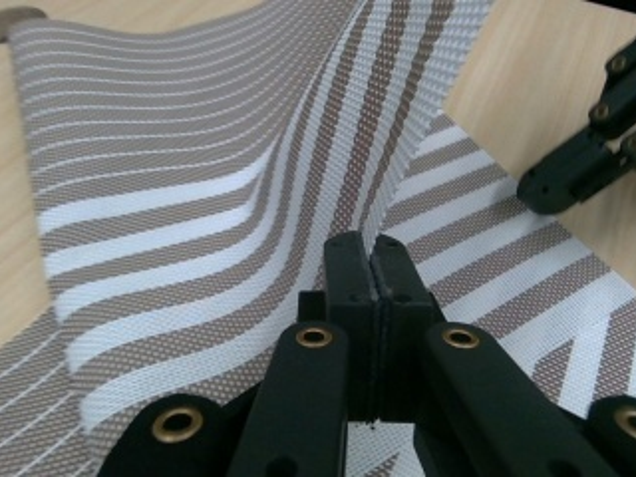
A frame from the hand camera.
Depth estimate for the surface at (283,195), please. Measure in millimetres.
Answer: About 198 mm
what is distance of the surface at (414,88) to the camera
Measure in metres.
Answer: About 0.099 m
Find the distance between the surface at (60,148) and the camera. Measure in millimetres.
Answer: About 230 mm
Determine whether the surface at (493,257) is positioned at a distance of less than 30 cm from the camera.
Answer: Yes
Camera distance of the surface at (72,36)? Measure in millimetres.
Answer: About 282 mm
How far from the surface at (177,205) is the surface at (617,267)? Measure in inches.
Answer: About 8.5 in
